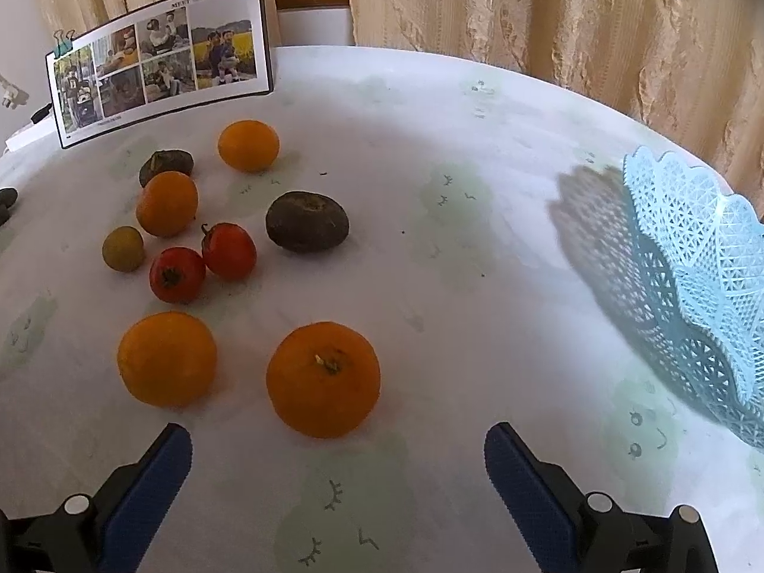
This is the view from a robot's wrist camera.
If this photo were converted to a disparity image with closer points shown lighter, which would be lighter, the small orange fruit near <324, 379> or the dark brown fruit near <304, 221>?
Answer:
the small orange fruit
If this photo were cut into a left photo and a right photo, which one, left or right, would the clipped photo board near <189, 49> mostly be missing from?
Answer:
right
Which side should I shove the clipped photo board near <189, 49> from, right or left, so it slides out of the frame across the more distant side edge?
Answer:
left
